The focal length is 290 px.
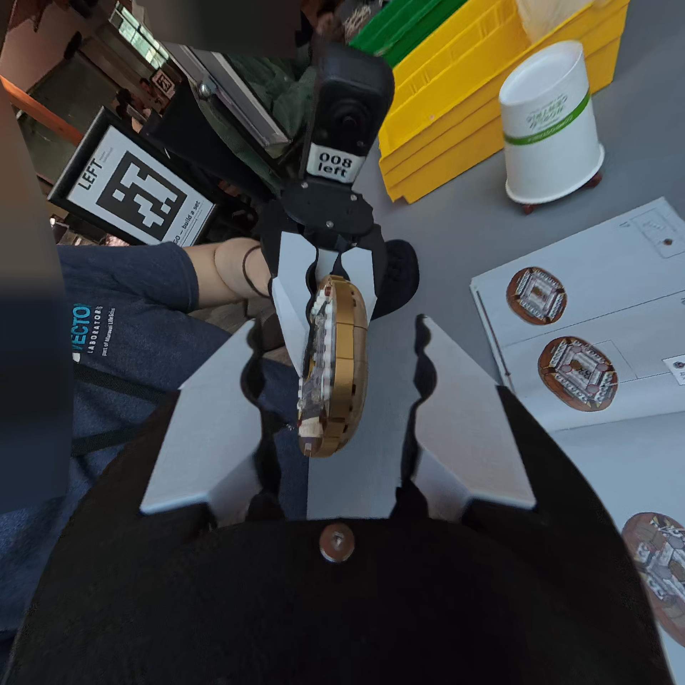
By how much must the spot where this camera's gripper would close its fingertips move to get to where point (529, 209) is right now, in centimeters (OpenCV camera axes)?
(22.3, -14.5, 18.7)

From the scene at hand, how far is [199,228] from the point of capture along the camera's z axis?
84.9cm

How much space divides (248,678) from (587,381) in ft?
0.984

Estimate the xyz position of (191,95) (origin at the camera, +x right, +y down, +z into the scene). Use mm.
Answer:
(-598, -976, 1136)

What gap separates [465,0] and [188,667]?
81.6cm

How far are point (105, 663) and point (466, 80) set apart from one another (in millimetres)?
702

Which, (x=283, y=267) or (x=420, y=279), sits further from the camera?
(x=420, y=279)

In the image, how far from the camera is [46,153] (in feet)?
14.671

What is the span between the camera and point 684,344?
21.9cm

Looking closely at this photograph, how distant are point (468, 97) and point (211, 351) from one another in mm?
459

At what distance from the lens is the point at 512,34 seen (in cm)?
43.7

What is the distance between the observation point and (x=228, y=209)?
1.683m

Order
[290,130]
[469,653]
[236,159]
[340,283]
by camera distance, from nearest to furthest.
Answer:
[469,653] → [340,283] → [290,130] → [236,159]

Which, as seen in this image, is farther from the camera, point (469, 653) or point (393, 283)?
point (393, 283)

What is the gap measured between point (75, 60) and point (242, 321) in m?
5.867

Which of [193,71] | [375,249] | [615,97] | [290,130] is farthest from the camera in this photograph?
[290,130]

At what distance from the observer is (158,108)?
4258 millimetres

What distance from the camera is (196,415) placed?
8.0cm

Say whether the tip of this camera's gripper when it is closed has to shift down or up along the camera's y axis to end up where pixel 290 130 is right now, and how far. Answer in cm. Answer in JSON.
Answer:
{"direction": "up", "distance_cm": 65.9}

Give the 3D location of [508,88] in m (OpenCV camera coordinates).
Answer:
(0.158, -0.242, 0.274)

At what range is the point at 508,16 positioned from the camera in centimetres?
42.5

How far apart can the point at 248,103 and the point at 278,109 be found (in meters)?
0.392

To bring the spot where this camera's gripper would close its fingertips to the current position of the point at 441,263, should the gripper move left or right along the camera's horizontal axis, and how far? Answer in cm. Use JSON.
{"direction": "right", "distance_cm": 13.9}

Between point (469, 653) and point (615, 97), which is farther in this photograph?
point (615, 97)

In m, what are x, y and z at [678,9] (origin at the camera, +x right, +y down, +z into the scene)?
(0.387, -0.383, 0.331)

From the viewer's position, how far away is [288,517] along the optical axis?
0.387m

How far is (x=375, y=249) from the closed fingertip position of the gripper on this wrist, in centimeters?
9.2
